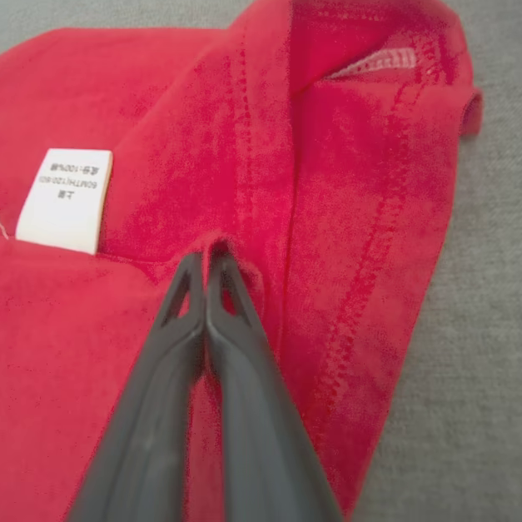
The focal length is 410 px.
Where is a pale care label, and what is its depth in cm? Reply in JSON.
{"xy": [59, 223], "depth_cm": 13.2}
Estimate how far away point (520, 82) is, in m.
0.116
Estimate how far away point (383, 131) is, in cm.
11.2
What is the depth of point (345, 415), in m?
0.096
